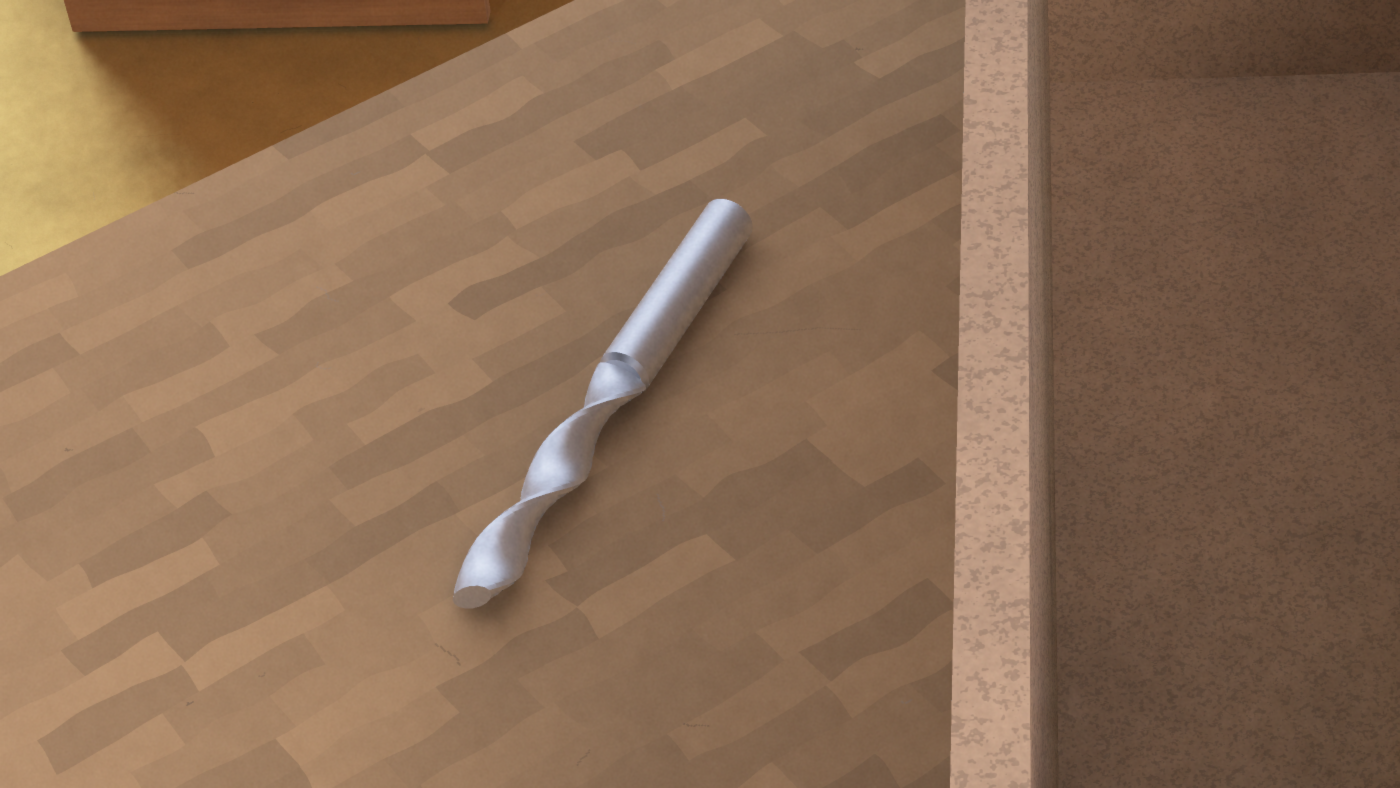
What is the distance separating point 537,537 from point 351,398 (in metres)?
0.06

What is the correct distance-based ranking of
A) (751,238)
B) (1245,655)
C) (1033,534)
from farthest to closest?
(751,238) > (1245,655) > (1033,534)

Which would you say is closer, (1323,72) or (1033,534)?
(1033,534)

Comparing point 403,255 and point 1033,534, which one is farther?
point 403,255

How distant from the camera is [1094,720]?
21.79 inches

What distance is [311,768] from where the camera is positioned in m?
0.57

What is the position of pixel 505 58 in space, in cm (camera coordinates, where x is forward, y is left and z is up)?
(71.6, 4.4, 7.6)

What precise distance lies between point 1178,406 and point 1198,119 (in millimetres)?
89

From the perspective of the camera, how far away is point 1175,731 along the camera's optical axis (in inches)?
21.65

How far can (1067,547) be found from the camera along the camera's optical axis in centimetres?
58.4

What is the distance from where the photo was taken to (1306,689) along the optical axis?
554 millimetres

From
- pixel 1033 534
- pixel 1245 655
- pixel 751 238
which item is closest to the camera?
pixel 1033 534

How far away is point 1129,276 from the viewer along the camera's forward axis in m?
0.64

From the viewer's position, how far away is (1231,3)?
2.192ft

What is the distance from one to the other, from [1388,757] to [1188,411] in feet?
0.30

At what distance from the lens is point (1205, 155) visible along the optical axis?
663 millimetres

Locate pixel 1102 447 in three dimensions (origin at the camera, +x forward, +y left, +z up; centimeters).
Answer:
(60.3, -7.7, -1.0)

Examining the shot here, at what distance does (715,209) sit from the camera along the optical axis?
653 millimetres

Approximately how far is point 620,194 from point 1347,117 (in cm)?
15.5

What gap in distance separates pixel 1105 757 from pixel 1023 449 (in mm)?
262

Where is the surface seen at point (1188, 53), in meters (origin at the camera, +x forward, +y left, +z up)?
(0.678, -0.105, 0.073)

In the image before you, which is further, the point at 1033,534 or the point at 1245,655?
the point at 1245,655

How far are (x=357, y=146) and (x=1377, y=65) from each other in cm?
22.2
